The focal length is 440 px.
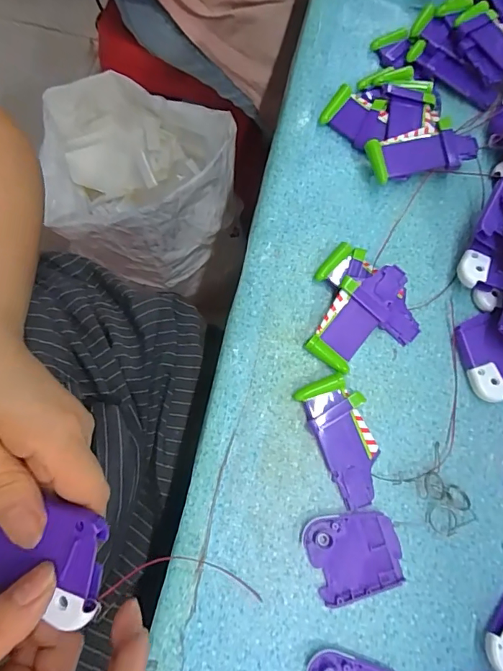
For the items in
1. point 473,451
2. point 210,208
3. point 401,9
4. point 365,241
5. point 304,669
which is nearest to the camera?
point 304,669

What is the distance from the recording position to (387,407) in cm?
32.4

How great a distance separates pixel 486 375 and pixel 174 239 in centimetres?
56.6

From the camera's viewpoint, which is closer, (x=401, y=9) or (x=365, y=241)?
(x=365, y=241)

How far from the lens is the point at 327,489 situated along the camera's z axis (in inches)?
12.04

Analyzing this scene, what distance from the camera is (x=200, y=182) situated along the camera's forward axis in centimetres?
72.0

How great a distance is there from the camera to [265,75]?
660 mm

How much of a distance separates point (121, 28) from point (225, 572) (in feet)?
2.74

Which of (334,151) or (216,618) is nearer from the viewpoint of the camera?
(216,618)

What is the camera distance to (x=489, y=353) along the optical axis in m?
0.33

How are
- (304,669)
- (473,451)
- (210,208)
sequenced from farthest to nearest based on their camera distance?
1. (210,208)
2. (473,451)
3. (304,669)

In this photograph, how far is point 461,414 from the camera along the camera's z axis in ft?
1.06

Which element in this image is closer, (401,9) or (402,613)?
(402,613)

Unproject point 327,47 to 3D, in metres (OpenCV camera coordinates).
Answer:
(0.072, -0.273, 0.417)

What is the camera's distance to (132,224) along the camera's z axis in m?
0.70

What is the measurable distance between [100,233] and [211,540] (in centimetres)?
55.7

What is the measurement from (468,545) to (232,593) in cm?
16.2

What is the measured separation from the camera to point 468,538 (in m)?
0.30

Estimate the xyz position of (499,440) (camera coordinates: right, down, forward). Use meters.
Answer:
(0.181, 0.077, 0.318)

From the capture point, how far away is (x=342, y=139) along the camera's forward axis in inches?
15.23

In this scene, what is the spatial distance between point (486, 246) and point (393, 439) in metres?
0.16

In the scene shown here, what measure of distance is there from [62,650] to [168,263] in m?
0.64

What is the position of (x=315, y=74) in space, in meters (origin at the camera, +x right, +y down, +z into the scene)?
(0.060, -0.242, 0.409)
